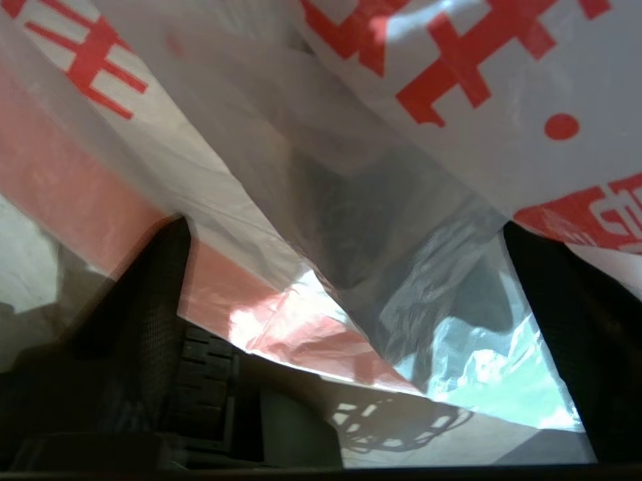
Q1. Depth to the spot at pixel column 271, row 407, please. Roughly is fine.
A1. Roughly 51 centimetres from the viewpoint.

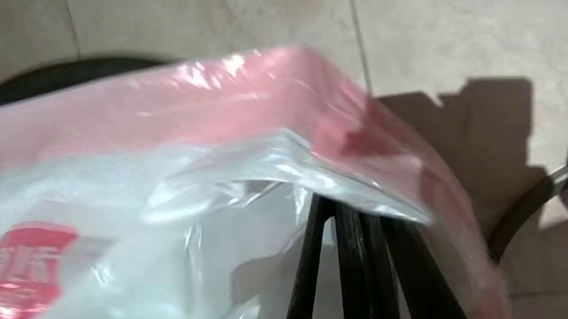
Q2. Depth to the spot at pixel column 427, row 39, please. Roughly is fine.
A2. Roughly 37 centimetres from the viewpoint.

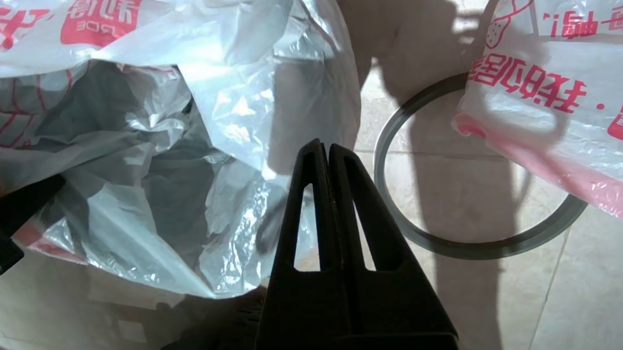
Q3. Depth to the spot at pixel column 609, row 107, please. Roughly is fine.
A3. Roughly 26 centimetres from the viewpoint.

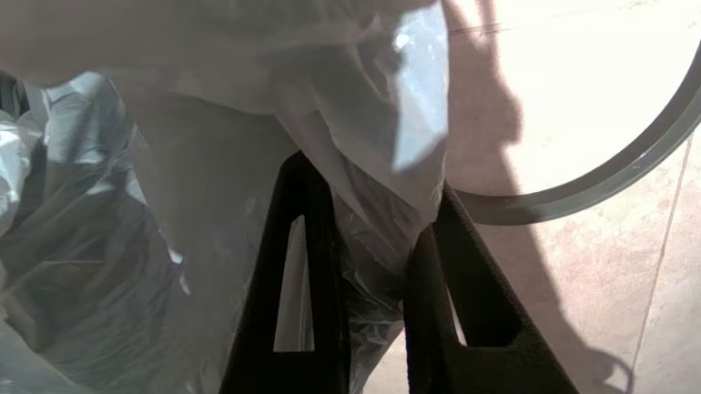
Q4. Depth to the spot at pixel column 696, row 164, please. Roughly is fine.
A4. Roughly 44 centimetres from the viewpoint.

